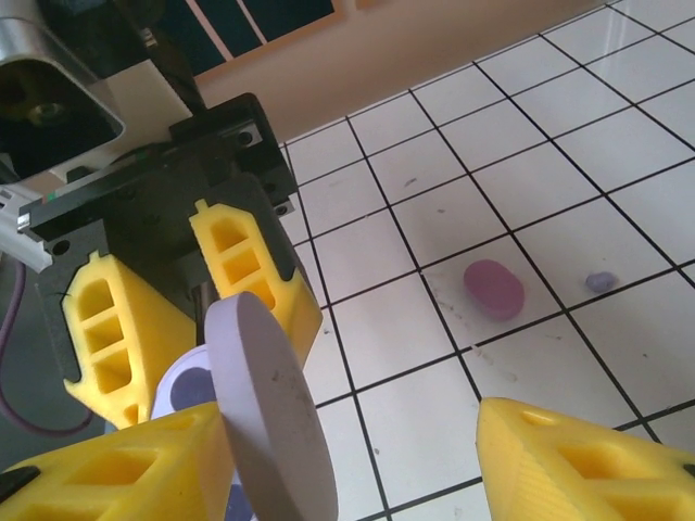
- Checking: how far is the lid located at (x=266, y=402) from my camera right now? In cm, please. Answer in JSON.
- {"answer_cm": 8.4}
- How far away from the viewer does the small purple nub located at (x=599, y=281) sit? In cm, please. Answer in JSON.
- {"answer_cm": 36.5}
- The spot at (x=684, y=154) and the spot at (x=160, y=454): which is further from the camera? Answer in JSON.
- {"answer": "spot at (x=684, y=154)"}
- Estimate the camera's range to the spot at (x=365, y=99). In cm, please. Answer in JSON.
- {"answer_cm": 64.9}
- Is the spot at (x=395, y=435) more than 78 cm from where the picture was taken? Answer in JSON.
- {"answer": false}
